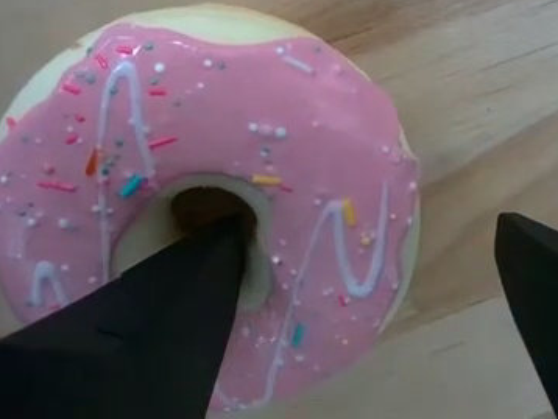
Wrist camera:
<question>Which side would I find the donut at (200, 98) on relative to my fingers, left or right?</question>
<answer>Left</answer>
